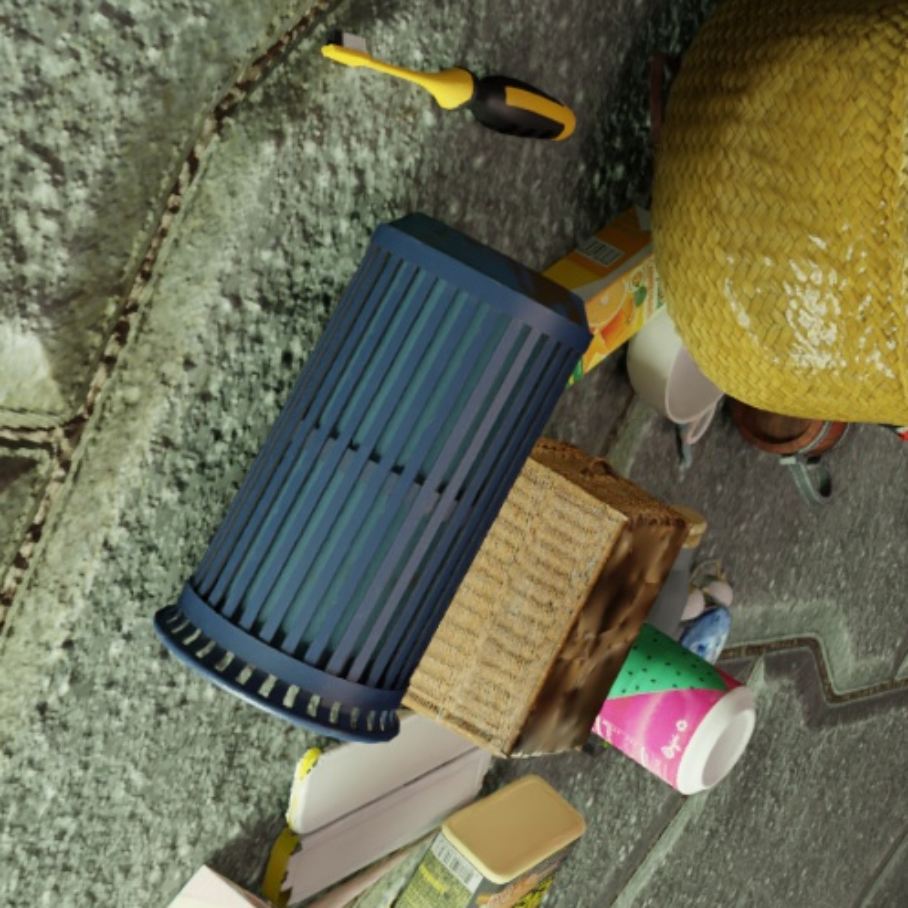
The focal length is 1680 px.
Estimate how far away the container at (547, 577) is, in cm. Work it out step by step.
Edges: (620, 474), (476, 745)
True size ≈ 20.2 cm
Apparent size = sqrt((620 - 476)^2 + (745 - 474)^2) = 307 px
Distance from the camera = focal length * true size / apparent size = 1680 * 20.2 / 307 = 110.5 cm
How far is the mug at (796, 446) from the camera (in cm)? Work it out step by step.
Edges: (729, 409), (846, 430)
True size ≈ 9.7 cm
Apparent size = sqrt((846 - 729)^2 + (430 - 409)^2) = 119 px
Distance from the camera = focal length * true size / apparent size = 1680 * 9.7 / 119 = 136.9 cm
